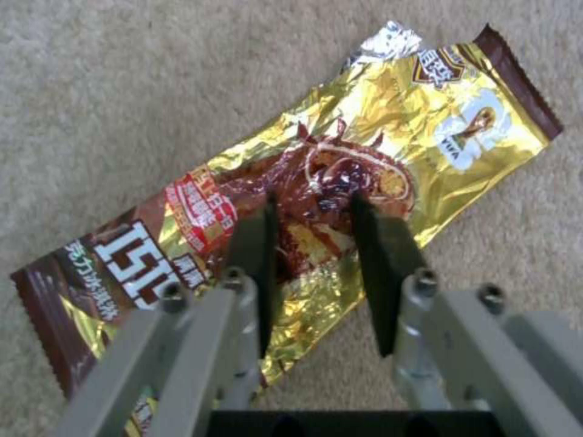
Operator: distance camera the spot at pixel (340, 125)
Robot: 12.0 cm
Operator: Straight-line distance, the spot at pixel (237, 266) to the spot at pixel (340, 125)?
Robot: 6.4 cm
Operator: Give me the range from the camera to the spot at pixel (548, 102).
Robot: 15.7 cm
Operator: Which is the far one, the spot at pixel (237, 266) or the spot at pixel (544, 258)?
Robot: the spot at pixel (544, 258)
Operator: Can you tell how far the spot at pixel (375, 88) is from the camera?
Robot: 12.2 cm
Operator: In this picture, how far from the camera is the spot at pixel (319, 310)?
Robot: 11.1 cm
Operator: Quick one: depth of the spot at pixel (218, 53)?
Robot: 13.0 cm
